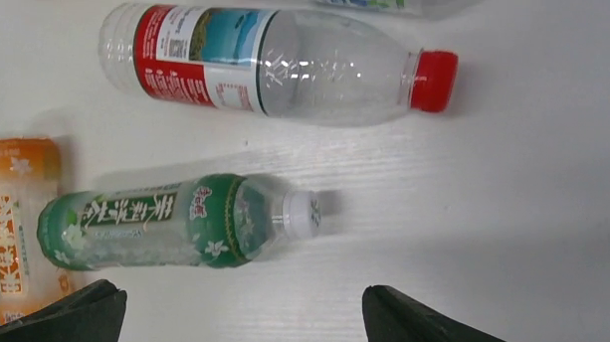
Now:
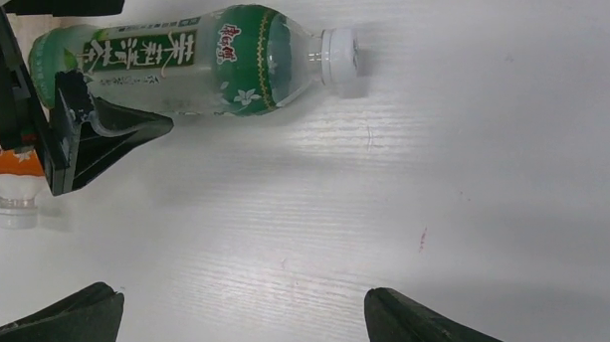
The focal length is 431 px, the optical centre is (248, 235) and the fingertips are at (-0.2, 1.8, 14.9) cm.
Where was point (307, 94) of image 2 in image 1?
[274, 247]
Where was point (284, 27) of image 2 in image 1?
[252, 190]
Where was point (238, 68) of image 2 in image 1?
[207, 222]
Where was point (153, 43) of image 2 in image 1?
[141, 203]
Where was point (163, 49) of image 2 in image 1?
[148, 207]
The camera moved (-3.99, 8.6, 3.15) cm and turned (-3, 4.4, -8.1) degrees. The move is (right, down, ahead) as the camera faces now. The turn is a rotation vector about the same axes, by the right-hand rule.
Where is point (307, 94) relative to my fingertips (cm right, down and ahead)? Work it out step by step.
In image 1: (274, 247)
Lens distortion: small
With the camera's turn undone = (274, 247) rotated by (3, -4.4, 8.1) degrees = (241, 226)
Disparity in y = 226 - 94 = 132 px
Pixels from centre = 226 - 235 = -9 px
Depth = (focal length * move down - pixels from centre * move ahead) / disparity = (431 * 8.6 - (-9) * 3.15) / 132 = (3706.6 - (-28.35)) / 132 = 3734.95 / 132 = 28.3 cm
Right of the camera = (x - centre x) * depth / focal length = (307 - 248) * 28.3 / 431 = 3.9 cm
Down from the camera = (y - centre y) * depth / focal length = (94 - 235) * 28.3 / 431 = -9.3 cm
From the fingertips = (right, down, depth) - fingertips = (3.9, -9.3, 28.3) - (-0.2, 1.8, 14.9) = (4.1, -11.1, 13.4) cm
If I closed now, would that point be between the fingertips? no
